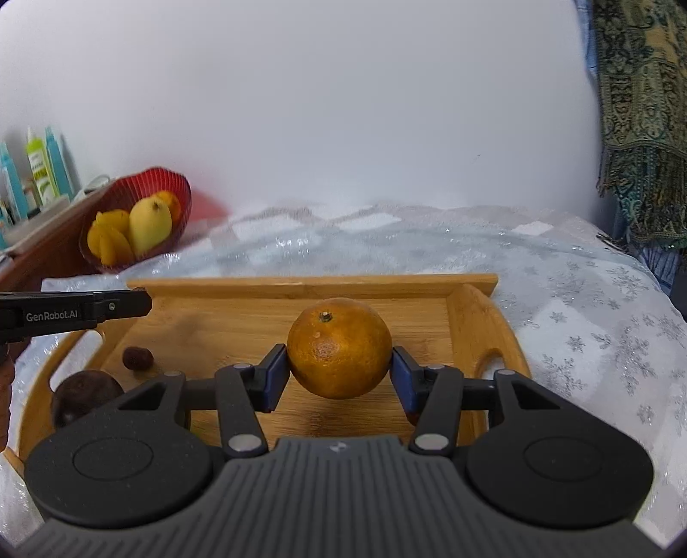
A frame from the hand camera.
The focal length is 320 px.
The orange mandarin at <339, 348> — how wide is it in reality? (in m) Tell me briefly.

It measures about 0.045 m.

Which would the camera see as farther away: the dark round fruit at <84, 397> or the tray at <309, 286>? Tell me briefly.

The tray is farther.

